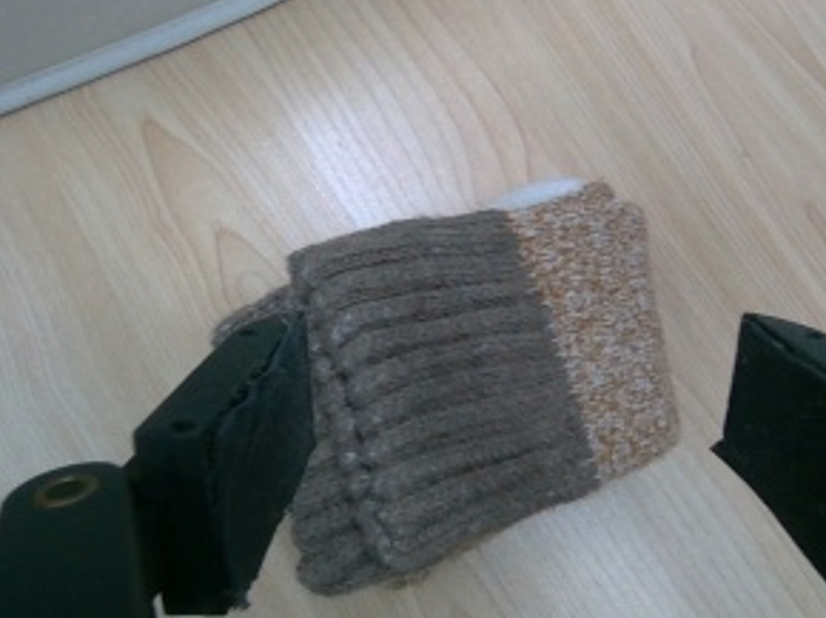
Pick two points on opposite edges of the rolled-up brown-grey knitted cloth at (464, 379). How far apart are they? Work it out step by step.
Physical size: about 8.4 cm
Edge pixels: (410, 219), (512, 518)
Size in pixels = sqrt((512 - 410)^2 + (518 - 219)^2) = 316 px
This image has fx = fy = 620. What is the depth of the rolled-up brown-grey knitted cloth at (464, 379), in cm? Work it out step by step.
Distance = focal length * physical size / size in pixels = 620 * 8.4 / 316 = 16.5 cm
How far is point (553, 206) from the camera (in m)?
0.190
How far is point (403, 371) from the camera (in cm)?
15.2
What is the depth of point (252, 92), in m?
0.255
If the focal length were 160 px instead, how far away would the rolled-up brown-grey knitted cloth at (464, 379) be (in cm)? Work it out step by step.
Distance = focal length * physical size / size in pixels = 160 * 8.4 / 316 = 4.3 cm
